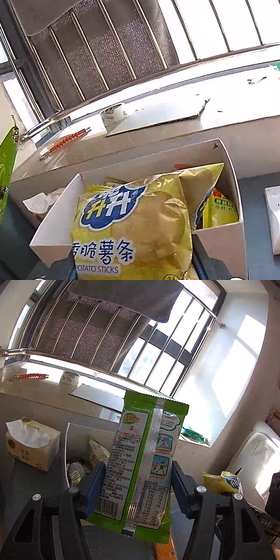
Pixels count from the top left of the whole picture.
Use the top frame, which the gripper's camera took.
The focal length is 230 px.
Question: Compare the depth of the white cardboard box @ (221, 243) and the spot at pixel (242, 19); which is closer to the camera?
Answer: The white cardboard box @ (221, 243) is nearer the lens.

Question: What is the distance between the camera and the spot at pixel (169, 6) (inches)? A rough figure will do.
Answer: That's 29 in.

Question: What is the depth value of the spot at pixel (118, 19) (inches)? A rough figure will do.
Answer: Its depth is about 31 in.

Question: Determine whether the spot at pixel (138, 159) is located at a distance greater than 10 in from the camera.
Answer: Yes

